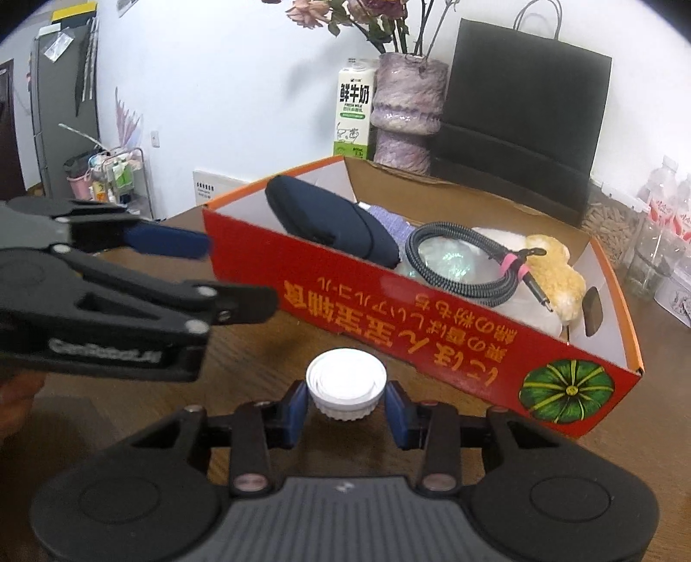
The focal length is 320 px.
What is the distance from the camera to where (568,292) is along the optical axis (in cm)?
22.5

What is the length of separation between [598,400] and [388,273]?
0.490ft

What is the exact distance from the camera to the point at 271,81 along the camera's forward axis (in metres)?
0.703

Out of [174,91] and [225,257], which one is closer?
[225,257]

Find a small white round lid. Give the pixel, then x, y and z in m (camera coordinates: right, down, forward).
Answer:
(346, 385), at (0.000, 0.033, 0.142)

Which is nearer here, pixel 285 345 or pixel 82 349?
pixel 82 349

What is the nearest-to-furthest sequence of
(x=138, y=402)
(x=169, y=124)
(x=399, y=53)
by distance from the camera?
(x=138, y=402) < (x=399, y=53) < (x=169, y=124)

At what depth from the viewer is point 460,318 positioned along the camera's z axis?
0.165 meters

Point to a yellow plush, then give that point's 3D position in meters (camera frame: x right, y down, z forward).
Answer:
[557, 277], at (0.181, -0.030, 0.232)

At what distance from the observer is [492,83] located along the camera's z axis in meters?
0.361

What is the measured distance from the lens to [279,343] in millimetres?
221

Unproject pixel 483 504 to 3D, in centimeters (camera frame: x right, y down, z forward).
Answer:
(2.5, 3.5, 4.7)

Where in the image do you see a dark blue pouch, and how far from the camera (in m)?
[333,225], 0.198 m

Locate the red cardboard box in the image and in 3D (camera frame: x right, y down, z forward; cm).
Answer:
(432,320), at (4.8, 0.5, 17.5)

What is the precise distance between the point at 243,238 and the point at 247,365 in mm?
89

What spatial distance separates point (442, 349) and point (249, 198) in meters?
0.205

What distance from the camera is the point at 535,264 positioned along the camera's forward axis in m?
0.253

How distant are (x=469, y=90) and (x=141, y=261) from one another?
1.692 ft

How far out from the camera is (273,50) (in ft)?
2.106

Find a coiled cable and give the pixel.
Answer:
(458, 264)

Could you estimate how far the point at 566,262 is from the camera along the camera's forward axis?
0.858 feet

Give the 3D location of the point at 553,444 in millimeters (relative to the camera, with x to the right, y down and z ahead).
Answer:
(52, 34, 64)
